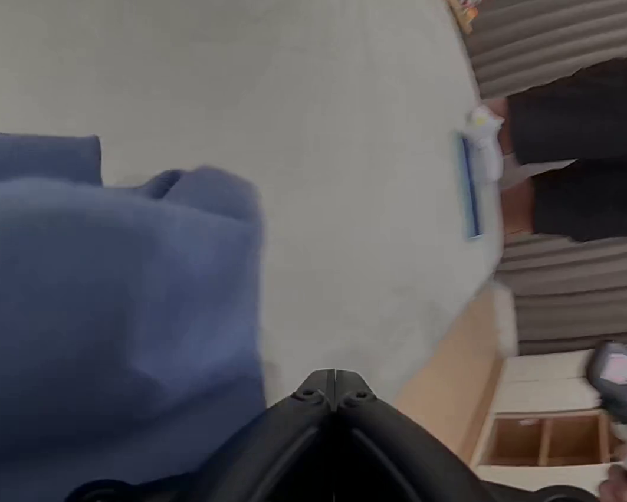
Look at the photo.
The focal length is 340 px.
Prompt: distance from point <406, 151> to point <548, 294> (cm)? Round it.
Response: 288 centimetres.

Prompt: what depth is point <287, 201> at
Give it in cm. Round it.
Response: 15 centimetres.

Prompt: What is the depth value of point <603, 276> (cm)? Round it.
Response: 203 centimetres.

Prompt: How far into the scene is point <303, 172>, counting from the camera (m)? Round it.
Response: 0.16 metres.

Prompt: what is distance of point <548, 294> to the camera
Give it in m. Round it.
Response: 2.37 metres.

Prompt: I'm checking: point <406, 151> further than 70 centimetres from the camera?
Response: No.

